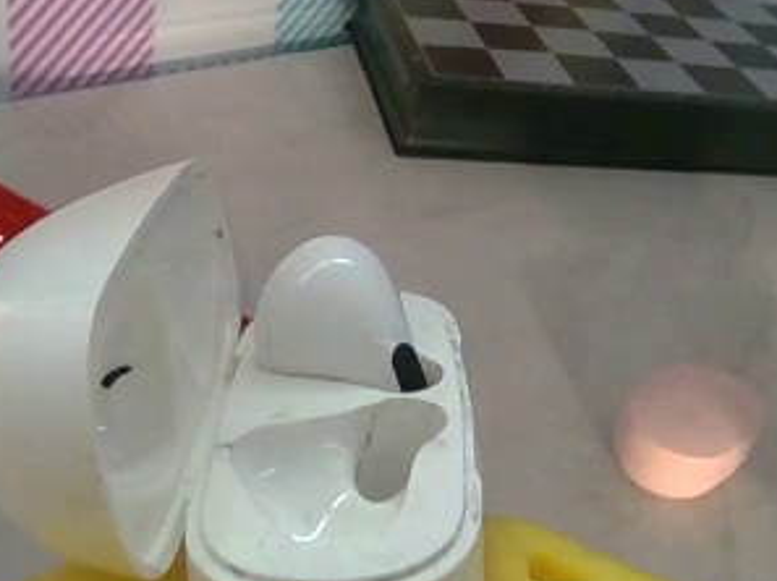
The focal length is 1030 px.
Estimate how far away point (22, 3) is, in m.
0.55
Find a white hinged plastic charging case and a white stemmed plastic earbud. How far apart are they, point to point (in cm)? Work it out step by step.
White hinged plastic charging case: pixel (124, 425), depth ~ 6.7 cm
White stemmed plastic earbud: pixel (333, 312), depth ~ 8.5 cm
Difference in the image plane ~ 1.5 cm
Depth difference = 8.5 - 6.7 = 1.8 cm
Distance = sqrt(difference in the image plane**2 + depth difference**2) = sqrt(1.5**2 + 1.8**2) = 2.3 cm
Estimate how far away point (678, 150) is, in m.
0.57
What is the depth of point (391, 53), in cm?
57.4
